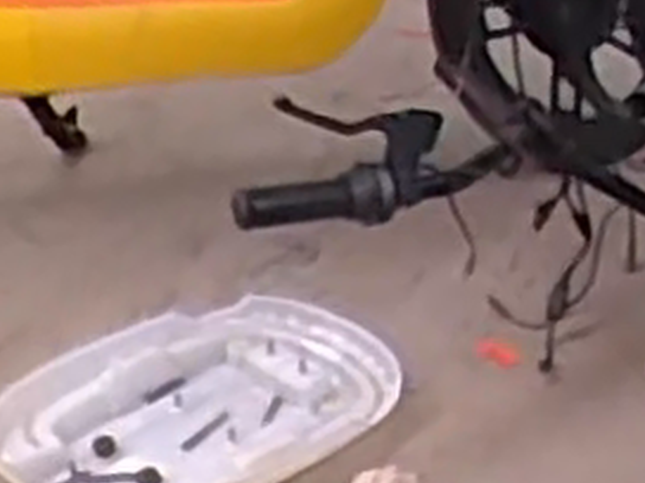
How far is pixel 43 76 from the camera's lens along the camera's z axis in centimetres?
172.2

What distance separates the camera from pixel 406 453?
4.481 feet

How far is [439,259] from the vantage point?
1637mm

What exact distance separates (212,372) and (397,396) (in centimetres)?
18.5

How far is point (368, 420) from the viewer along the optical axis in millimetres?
1407

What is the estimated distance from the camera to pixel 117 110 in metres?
2.028

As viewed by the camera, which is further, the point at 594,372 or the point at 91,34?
the point at 91,34

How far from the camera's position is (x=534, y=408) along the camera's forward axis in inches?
56.46

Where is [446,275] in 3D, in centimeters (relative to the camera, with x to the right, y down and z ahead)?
(13.0, 3.6, 162.2)

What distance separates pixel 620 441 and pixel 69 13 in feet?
2.452

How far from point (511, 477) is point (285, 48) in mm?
637

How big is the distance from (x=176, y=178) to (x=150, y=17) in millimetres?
295

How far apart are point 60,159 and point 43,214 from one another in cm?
17.6

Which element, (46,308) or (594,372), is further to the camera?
(46,308)

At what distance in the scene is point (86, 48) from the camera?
1711 millimetres

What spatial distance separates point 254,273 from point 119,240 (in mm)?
163

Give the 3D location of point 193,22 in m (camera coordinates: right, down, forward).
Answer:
(-0.139, -0.238, 1.722)

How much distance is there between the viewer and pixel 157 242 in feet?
5.778

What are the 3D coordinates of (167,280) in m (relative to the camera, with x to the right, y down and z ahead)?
(-0.165, 0.042, 1.695)

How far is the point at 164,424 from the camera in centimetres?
143.1
